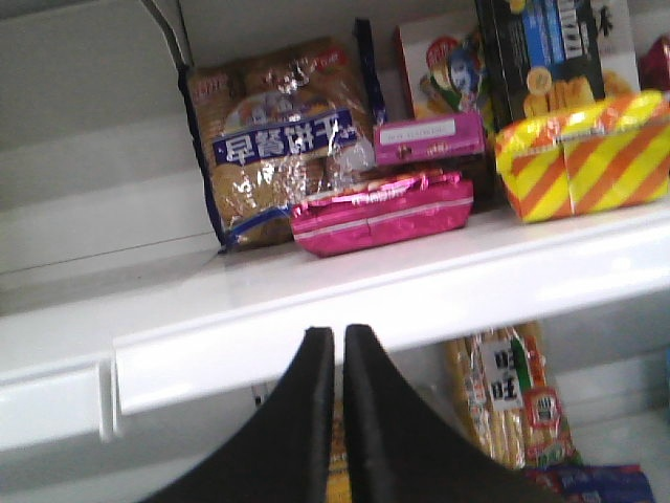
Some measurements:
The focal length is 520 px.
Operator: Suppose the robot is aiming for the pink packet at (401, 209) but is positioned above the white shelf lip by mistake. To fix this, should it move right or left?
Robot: Left
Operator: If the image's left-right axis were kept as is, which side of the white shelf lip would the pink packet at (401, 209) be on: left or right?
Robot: Left
